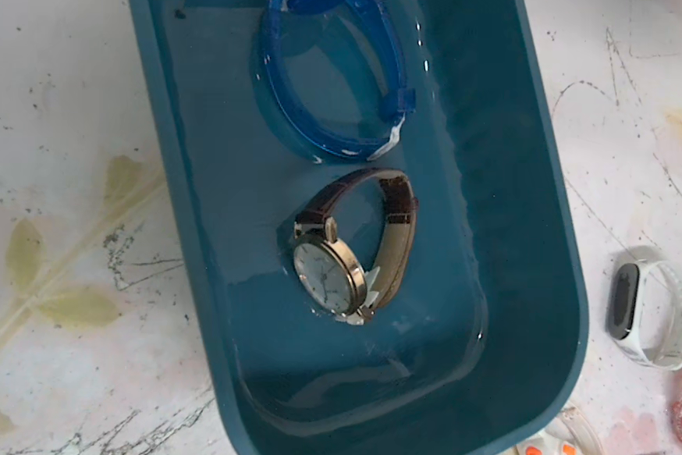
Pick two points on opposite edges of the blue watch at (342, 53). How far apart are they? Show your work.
Physical size ~ 6.7 cm
Edge pixels: (269, 81), (395, 33)
Apparent size = sqrt((395 - 269)**2 + (81 - 33)**2) = 135 px
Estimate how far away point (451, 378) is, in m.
0.272
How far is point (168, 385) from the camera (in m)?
0.221
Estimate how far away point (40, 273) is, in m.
0.206
